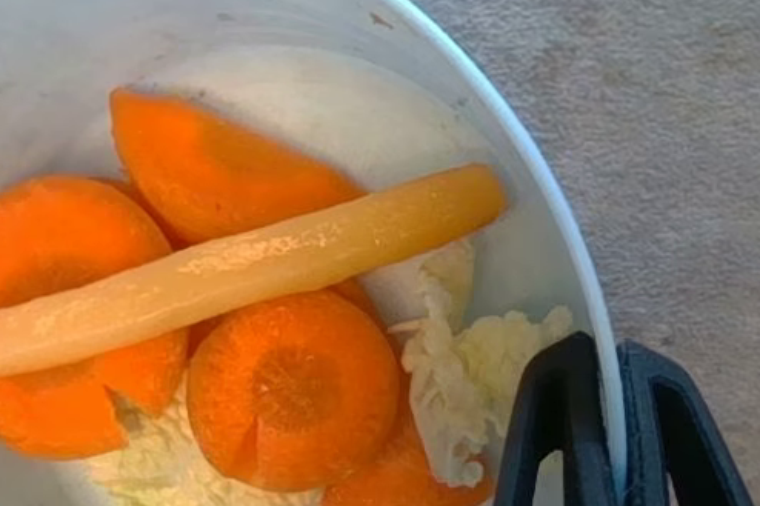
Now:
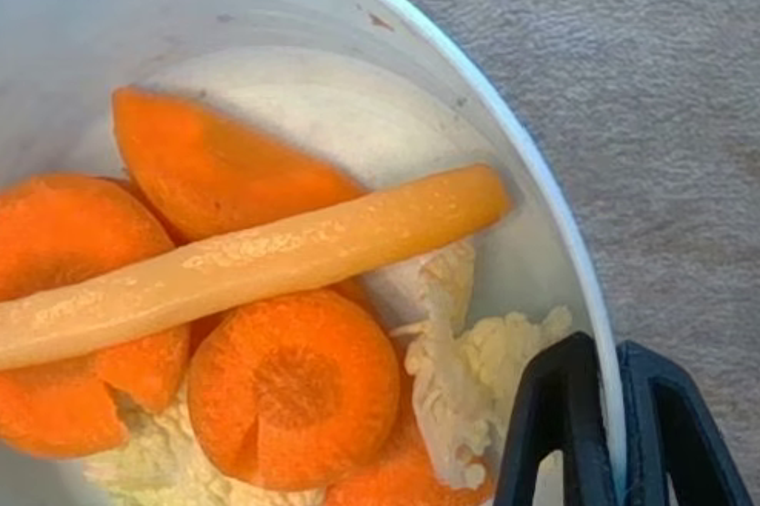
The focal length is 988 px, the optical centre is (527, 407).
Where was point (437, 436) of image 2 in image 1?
moved
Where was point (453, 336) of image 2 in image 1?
moved
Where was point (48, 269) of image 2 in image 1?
moved
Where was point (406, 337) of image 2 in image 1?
moved
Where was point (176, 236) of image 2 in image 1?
moved
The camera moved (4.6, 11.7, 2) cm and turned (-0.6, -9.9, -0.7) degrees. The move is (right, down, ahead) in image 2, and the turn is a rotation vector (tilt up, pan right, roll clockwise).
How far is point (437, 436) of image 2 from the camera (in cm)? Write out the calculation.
In image 1: it moved, so can't triangulate
Estimated depth ≈ 14.2 cm
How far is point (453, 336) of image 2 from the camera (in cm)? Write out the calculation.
In image 1: it moved, so can't triangulate
Estimated depth ≈ 14.5 cm
